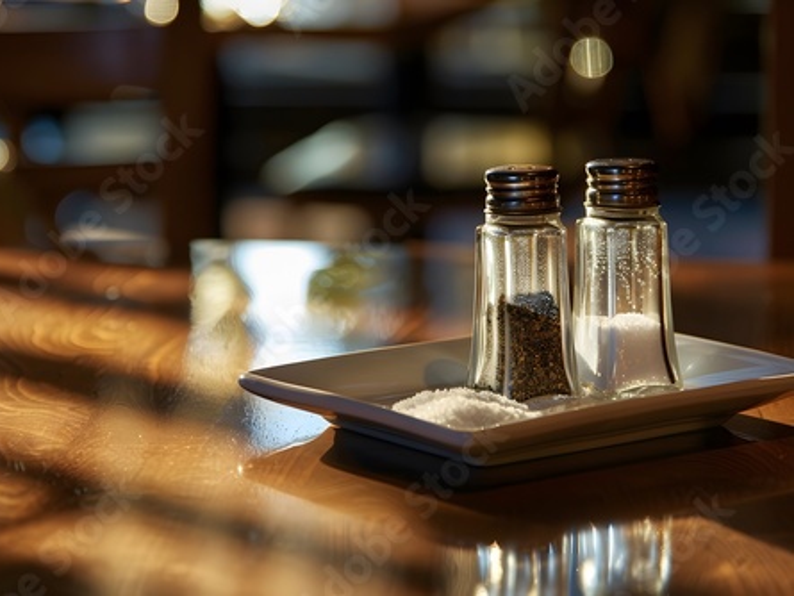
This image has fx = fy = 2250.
**Question:** Width of the salt shaker at (623,284) greater than 8.1 cm? True or false?
**Answer:** False

**Question:** Width of the glass shaker body at (521,288) greater than 2 cm? True or false?
**Answer:** True

**Question:** Width of the perforated shaker lid at (621,182) greater than 6.2 cm? True or false?
**Answer:** False

**Question:** Tell me the distance from the viewpoint to the metal shaker cap at (521,190).
**Answer:** 98.5 cm

